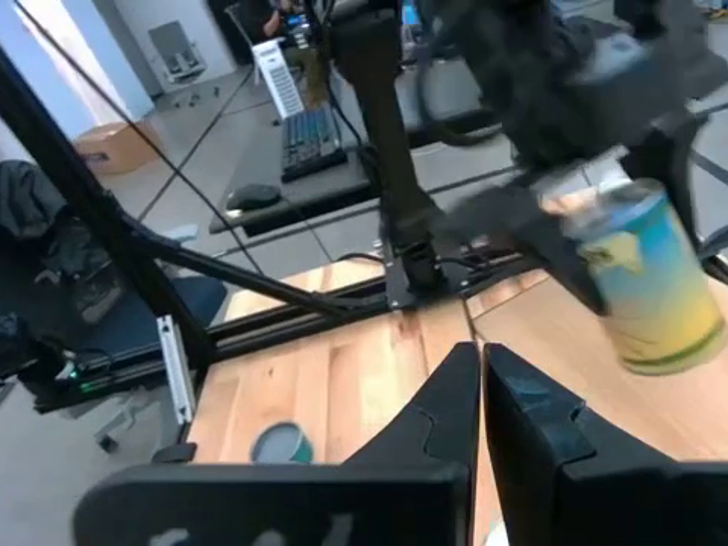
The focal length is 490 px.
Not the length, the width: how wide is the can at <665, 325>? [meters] 0.055 m.
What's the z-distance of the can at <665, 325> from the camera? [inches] 10.8 in.
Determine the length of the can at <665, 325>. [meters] 0.114 m.
